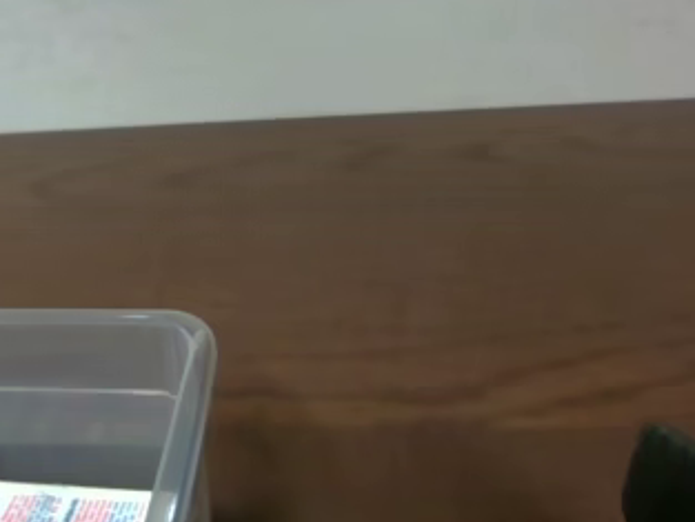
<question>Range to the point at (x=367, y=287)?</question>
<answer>~41.5 cm.</answer>
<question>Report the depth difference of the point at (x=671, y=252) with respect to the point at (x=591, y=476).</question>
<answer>~12.8 cm.</answer>
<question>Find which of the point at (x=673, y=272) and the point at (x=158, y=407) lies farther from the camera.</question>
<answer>The point at (x=673, y=272).</answer>
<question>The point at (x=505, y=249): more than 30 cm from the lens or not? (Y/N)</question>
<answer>Y.</answer>
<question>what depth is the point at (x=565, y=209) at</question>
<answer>~47.6 cm.</answer>
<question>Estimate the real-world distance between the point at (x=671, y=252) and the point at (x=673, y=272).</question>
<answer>~2.1 cm.</answer>
